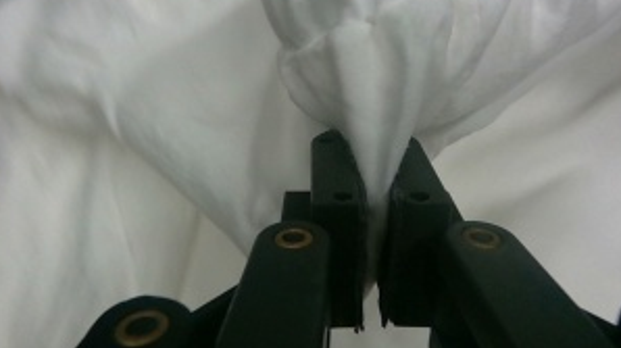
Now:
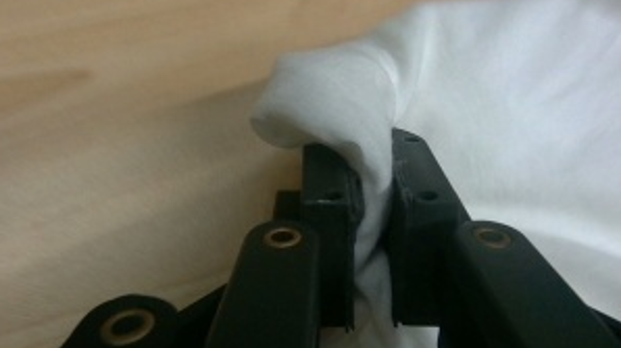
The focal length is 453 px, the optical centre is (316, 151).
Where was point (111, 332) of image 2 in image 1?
on the gripper
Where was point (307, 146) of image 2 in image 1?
on the gripper
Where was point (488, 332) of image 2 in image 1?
on the gripper
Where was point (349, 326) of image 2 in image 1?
on the gripper
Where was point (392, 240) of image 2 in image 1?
on the gripper
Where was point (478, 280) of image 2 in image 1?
on the gripper
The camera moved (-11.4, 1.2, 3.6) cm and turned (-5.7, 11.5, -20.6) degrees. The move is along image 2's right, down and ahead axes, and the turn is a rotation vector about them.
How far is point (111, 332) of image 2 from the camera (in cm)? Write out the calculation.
Same point in image 1: it moves with the camera, so can't triangulate
Depth ≈ 5.9 cm
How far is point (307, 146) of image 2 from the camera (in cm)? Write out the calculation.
Same point in image 1: it moves with the camera, so can't triangulate
Depth ≈ 9.6 cm
